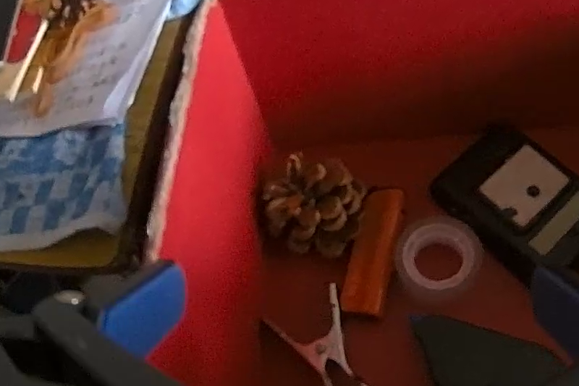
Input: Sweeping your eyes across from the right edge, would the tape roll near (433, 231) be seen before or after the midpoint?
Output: Before.
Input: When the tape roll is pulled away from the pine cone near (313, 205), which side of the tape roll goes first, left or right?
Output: Right.
